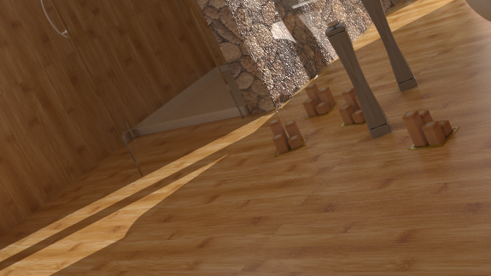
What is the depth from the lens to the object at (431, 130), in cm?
268.4
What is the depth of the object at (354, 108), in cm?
322.3
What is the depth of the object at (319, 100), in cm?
355.2
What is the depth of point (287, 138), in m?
3.224
